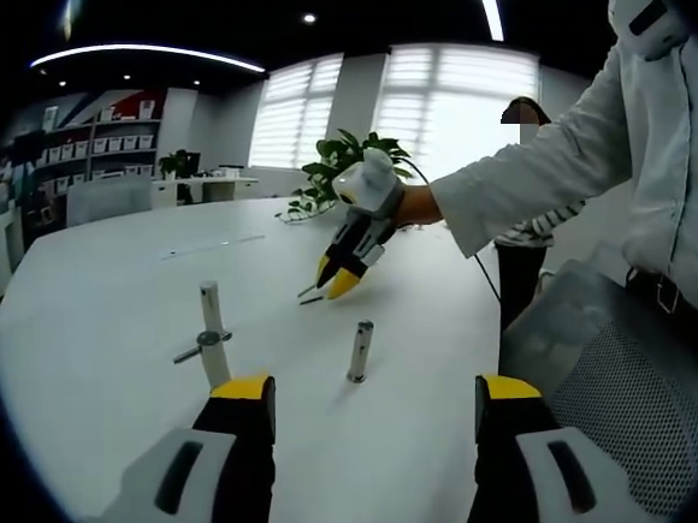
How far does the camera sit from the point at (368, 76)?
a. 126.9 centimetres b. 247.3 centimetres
b. 247.3 centimetres
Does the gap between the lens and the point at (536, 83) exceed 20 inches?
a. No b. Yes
b. Yes
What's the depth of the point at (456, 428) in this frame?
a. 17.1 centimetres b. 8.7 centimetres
a. 17.1 centimetres
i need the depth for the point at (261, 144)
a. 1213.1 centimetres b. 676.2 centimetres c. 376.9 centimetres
c. 376.9 centimetres
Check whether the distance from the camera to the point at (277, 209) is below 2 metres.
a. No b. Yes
b. Yes
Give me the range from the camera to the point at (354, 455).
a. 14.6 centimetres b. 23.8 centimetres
a. 14.6 centimetres
